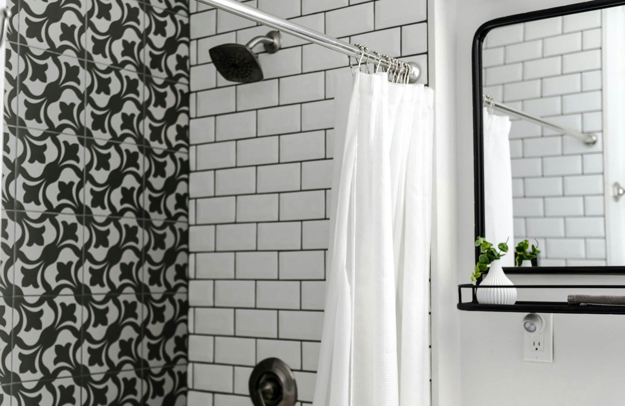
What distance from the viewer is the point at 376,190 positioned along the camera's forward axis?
1.45 meters

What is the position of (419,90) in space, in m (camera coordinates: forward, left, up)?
(1.60, -0.26, 0.27)

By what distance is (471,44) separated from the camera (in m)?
1.86

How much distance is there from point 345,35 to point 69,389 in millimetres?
1268

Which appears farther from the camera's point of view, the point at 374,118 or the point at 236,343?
the point at 236,343

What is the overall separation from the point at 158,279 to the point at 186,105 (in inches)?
23.4

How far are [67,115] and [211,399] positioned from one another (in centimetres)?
97

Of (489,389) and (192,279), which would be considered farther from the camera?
(192,279)

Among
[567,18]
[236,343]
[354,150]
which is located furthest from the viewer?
[236,343]

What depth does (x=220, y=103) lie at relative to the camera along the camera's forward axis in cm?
216

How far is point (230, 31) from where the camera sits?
2150 millimetres

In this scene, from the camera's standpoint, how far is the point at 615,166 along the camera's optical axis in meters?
1.62

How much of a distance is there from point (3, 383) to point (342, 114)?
1.10 m

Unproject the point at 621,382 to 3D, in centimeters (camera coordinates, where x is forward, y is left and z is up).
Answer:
(160, -75, -43)

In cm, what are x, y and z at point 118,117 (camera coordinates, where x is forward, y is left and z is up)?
(202, 59, 26)

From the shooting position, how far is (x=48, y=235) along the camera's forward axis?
1806 millimetres

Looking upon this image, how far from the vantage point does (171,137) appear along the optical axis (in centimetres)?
219

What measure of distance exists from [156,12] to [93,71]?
339 mm

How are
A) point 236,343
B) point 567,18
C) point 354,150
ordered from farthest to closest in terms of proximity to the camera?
point 236,343
point 567,18
point 354,150

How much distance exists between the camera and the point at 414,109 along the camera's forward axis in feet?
5.21

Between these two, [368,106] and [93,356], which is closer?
[368,106]

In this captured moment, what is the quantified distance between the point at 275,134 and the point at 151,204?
1.52 feet

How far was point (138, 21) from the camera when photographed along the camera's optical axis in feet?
6.88
